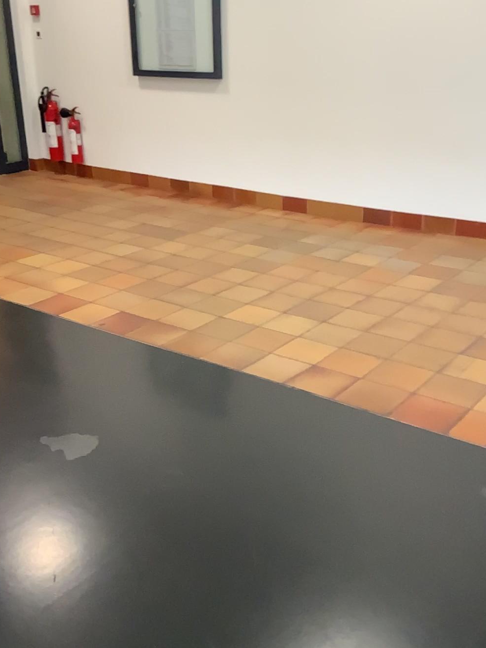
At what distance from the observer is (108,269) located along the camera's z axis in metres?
4.94

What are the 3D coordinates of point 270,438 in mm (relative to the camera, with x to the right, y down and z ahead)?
(104, 438, 2975)

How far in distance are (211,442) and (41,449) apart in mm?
635

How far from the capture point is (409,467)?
9.08ft

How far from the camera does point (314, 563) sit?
7.47 ft

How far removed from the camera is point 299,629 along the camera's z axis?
2.03m

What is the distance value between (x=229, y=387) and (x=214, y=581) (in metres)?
1.27

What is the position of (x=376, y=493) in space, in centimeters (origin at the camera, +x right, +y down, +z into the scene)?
(45, 57, 262)

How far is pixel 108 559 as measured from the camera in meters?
2.30

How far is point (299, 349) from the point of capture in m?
3.74

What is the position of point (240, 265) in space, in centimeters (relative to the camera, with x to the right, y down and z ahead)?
(-2, -37, 500)

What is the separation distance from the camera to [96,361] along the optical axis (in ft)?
12.0

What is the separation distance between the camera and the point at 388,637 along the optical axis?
2.00m

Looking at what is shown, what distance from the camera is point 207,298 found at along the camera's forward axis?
443 cm
